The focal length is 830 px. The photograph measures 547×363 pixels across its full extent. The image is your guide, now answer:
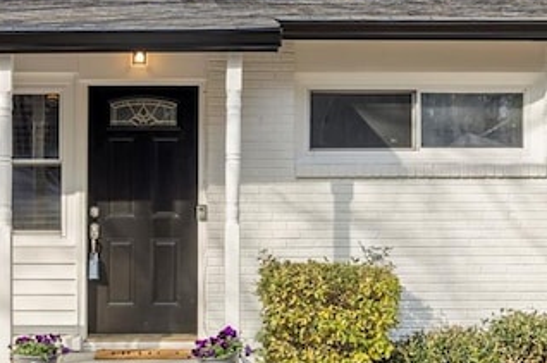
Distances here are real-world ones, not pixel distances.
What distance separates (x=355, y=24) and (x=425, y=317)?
7.56ft

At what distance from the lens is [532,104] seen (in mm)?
6878

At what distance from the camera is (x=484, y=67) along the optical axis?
22.3 feet

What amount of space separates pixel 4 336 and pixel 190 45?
231cm

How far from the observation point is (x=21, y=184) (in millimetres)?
6454

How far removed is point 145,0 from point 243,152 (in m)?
1.78

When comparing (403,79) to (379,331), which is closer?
(379,331)

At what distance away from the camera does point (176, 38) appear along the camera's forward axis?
546 cm

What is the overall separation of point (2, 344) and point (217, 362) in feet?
4.79

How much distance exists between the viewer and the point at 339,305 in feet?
18.6

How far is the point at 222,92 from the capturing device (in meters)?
6.46

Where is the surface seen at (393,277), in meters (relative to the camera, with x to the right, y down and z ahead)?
(0.81, 0.66, 5.87)

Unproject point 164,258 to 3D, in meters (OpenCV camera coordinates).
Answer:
(-0.89, 0.63, 6.73)

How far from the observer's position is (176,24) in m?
5.67

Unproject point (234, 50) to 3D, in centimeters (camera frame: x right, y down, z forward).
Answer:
(-26, -87, 553)

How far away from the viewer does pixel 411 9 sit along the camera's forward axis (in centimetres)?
697

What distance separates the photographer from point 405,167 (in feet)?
21.6

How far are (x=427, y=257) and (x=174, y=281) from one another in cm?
200

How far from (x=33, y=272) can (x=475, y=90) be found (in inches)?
149

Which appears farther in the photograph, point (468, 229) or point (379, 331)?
point (468, 229)
